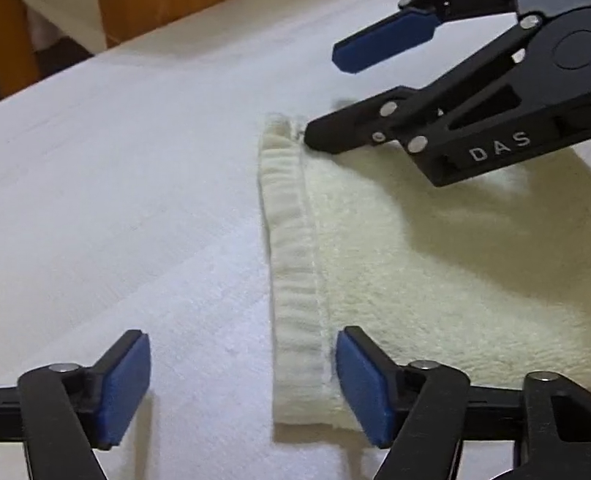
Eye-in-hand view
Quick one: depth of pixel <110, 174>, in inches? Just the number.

9.4

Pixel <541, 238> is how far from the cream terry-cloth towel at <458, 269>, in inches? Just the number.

1.6

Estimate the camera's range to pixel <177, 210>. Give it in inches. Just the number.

8.8

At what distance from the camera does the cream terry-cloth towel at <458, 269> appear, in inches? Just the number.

7.4

